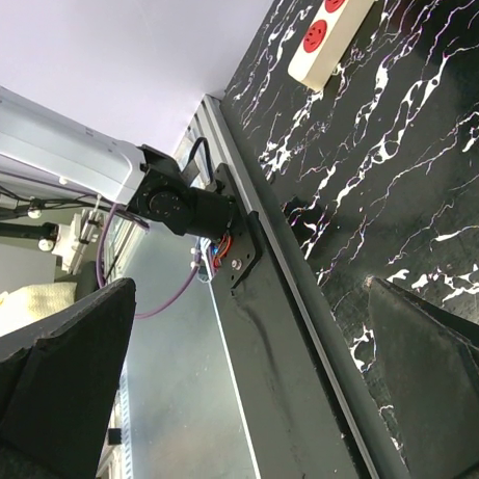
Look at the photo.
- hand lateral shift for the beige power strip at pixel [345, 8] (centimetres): right by 9.6
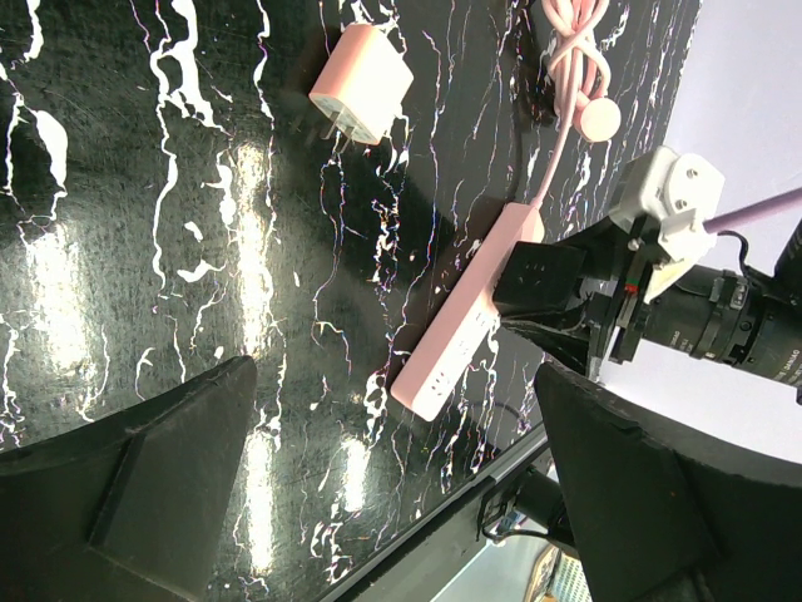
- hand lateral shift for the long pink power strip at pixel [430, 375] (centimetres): right by 2.2
